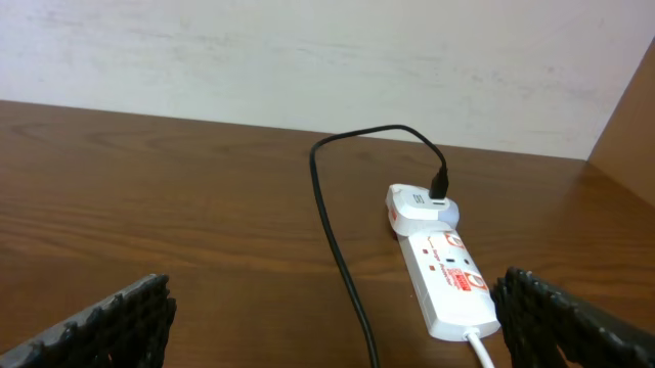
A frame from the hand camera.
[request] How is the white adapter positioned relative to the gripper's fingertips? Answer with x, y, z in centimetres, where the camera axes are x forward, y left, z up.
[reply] [26.1, -10.1, 0.7]
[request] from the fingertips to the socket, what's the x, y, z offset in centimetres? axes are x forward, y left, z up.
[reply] [21.8, -11.1, -5.0]
